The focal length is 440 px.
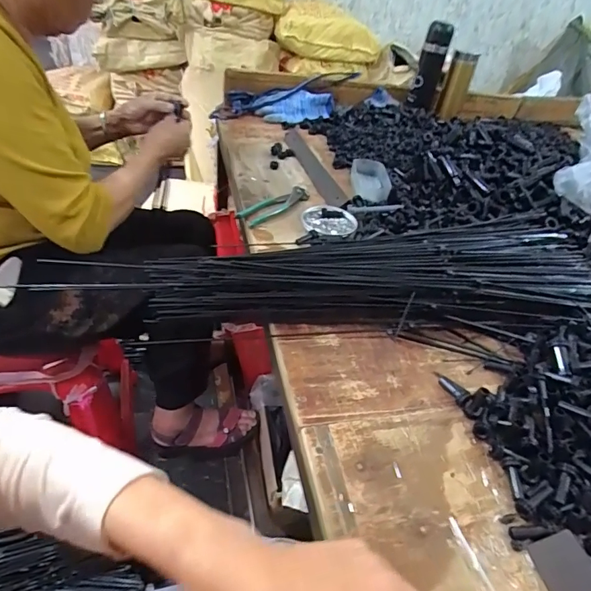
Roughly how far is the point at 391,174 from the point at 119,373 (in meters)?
0.946

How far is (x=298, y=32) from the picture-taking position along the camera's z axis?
1886mm

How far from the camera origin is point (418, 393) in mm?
495

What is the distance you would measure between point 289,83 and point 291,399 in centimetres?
85.0

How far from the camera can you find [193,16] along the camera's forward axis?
6.821ft

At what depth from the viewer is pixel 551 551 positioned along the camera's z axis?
1.225 ft

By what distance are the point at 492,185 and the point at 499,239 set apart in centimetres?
24.2

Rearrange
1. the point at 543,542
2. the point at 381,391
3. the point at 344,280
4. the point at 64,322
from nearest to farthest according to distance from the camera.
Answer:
the point at 543,542, the point at 381,391, the point at 344,280, the point at 64,322

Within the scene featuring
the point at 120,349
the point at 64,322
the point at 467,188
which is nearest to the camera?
the point at 64,322

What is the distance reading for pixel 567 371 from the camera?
49.9 cm

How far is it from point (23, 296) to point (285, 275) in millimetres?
453

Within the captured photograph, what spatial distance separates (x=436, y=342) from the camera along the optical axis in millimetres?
551

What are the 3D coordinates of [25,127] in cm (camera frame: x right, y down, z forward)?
(-35.4, -22.0, 57.6)

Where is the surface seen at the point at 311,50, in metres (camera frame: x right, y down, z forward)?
(0.067, -1.039, 1.863)

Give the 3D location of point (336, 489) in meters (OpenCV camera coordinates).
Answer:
(0.038, 0.179, 0.406)

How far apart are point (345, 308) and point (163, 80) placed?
6.574 ft

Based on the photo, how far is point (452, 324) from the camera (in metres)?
0.565

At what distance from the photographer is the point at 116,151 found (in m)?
2.046

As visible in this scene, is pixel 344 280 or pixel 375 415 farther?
pixel 344 280

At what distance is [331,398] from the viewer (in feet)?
1.561

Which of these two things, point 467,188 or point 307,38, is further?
point 307,38

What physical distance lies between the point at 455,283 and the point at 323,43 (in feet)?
5.480
